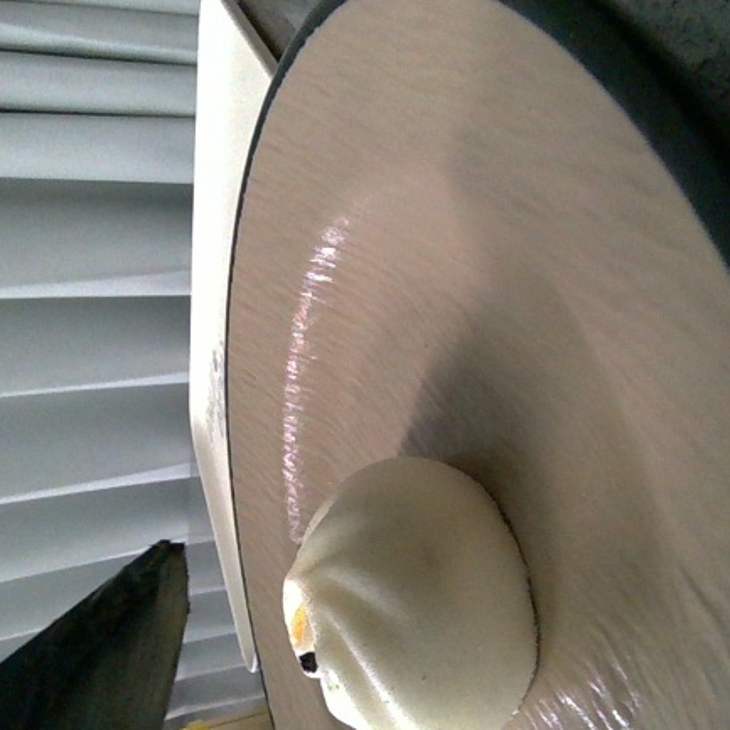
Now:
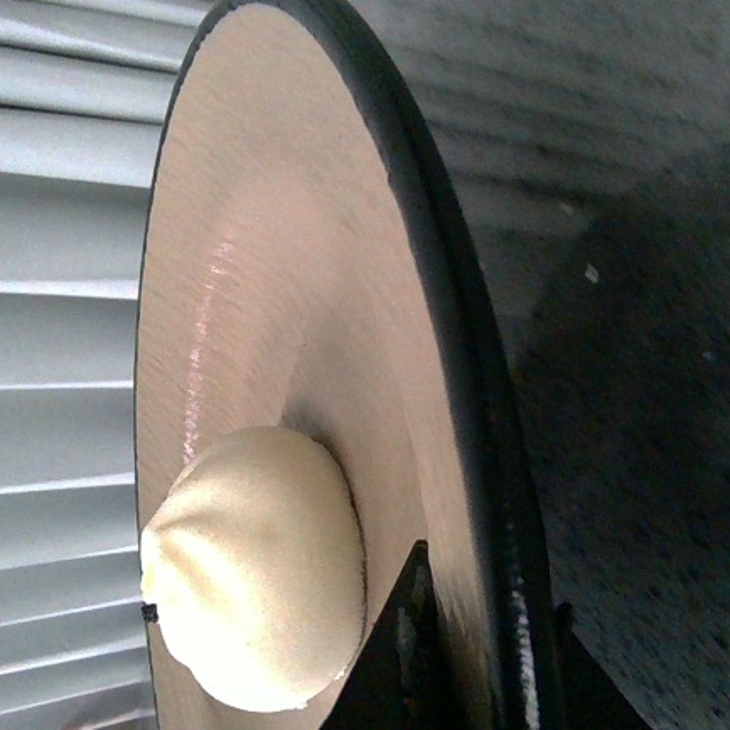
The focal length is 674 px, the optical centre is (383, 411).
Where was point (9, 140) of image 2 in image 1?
[1, 144]
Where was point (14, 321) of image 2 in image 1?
[23, 327]
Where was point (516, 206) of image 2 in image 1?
hidden
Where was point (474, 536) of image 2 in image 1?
on the gripper
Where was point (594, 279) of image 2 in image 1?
hidden
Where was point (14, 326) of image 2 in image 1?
[23, 332]
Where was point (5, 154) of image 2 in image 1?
out of view
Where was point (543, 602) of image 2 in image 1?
on the gripper
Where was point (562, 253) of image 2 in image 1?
hidden
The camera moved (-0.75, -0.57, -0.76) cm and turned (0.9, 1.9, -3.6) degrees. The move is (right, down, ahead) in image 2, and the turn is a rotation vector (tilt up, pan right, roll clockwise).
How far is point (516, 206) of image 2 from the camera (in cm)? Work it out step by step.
Match in image 1: hidden, so can't triangulate
Depth ≈ 17.4 cm
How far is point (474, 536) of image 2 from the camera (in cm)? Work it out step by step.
Match in image 1: it moves with the camera, so can't triangulate
Depth ≈ 6.1 cm
